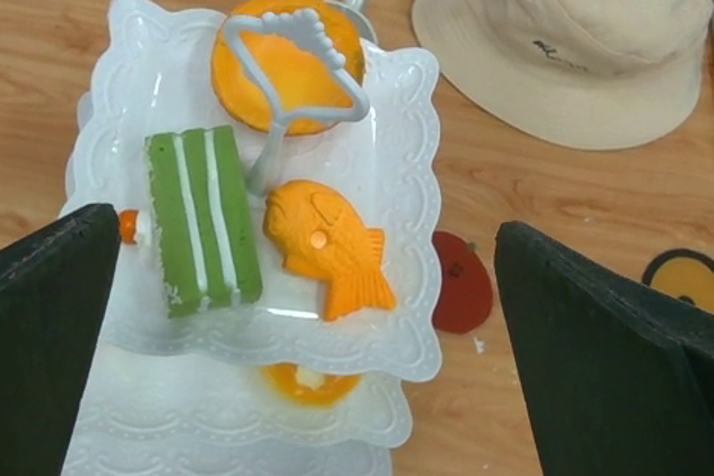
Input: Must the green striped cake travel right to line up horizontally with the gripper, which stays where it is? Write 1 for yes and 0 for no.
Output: 1
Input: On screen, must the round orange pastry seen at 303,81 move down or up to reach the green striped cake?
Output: down
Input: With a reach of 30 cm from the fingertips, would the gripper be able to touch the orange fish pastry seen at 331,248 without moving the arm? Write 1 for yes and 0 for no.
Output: 1
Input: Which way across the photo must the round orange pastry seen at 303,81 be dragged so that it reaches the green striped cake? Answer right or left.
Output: left
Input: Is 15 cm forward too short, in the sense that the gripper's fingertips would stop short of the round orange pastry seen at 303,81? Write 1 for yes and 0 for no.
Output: 0
